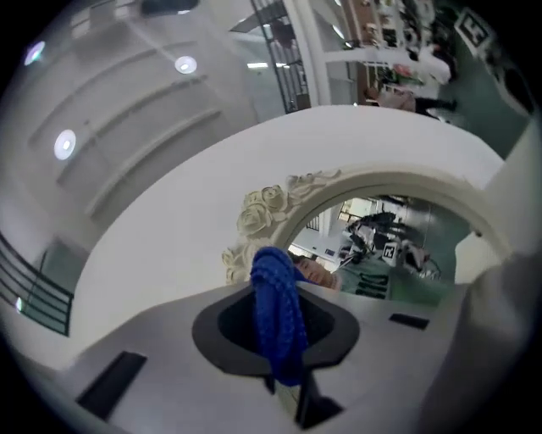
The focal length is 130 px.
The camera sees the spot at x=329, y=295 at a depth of 74 mm.
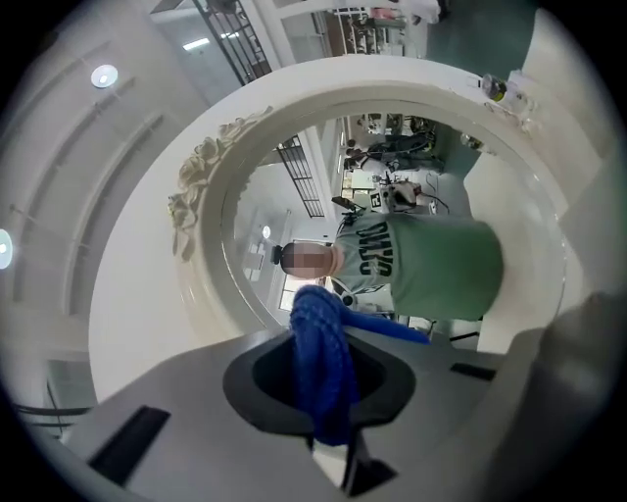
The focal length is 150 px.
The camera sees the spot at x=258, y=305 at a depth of 138 mm.
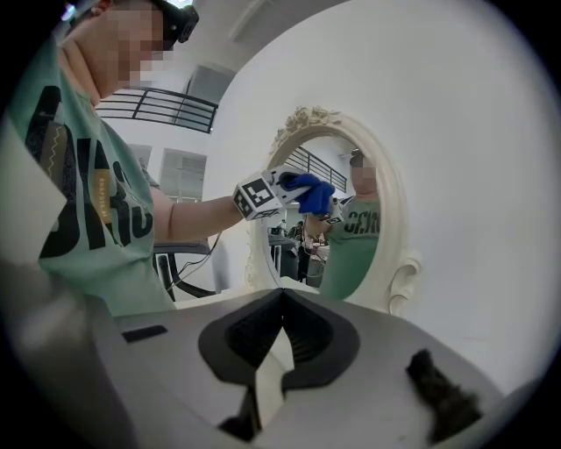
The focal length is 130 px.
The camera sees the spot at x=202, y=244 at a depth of 828 mm.
